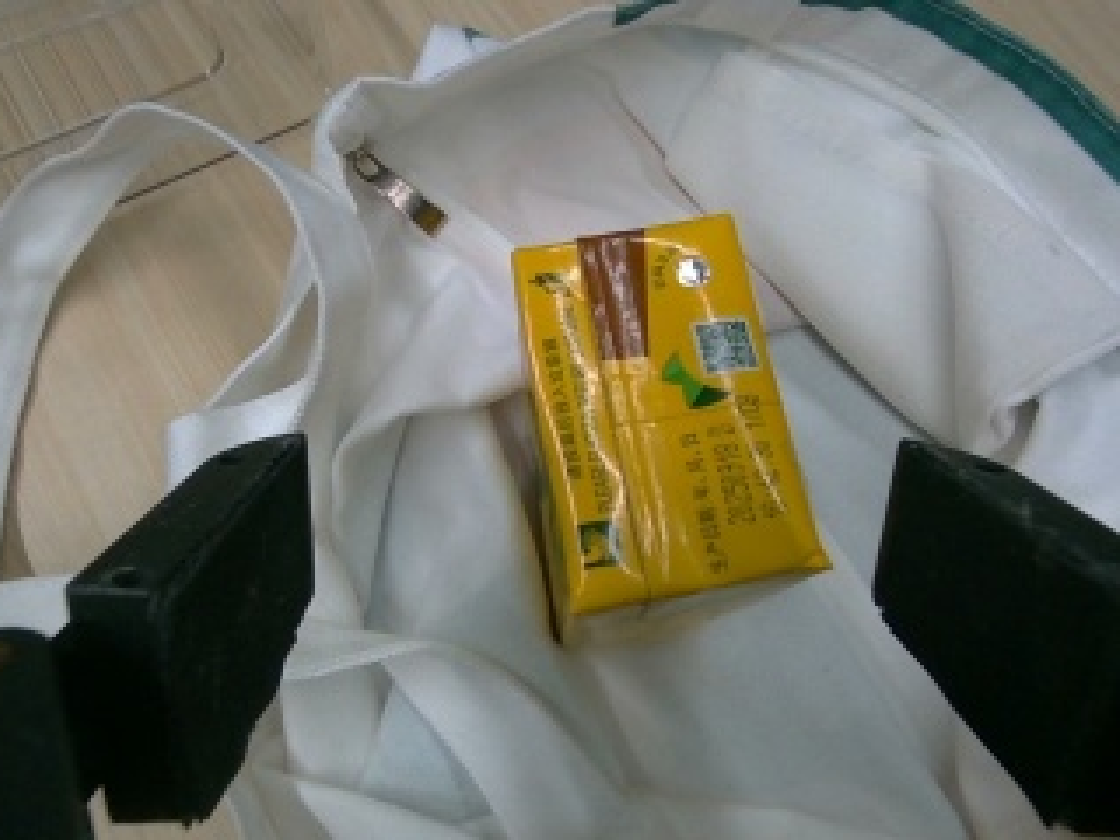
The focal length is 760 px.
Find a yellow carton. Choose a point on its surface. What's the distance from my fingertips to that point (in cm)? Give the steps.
Where the fingertips would meet: pixel (580, 478), depth ~ 11.2 cm
Yellow carton: pixel (677, 516), depth ~ 11.6 cm
Forward = object depth - fingertip depth = 11.6 - 11.2 = 0.4 cm
Right of the fingertips ~ 1.5 cm
Down from the fingertips ~ 0.6 cm
Distance = sqrt(forward**2 + right**2 + down**2) = sqrt(0.4**2 + 1.5**2 + 0.6**2) = 1.7 cm
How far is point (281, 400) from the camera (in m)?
0.184
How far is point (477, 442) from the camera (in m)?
0.206
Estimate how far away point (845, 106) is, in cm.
22.4
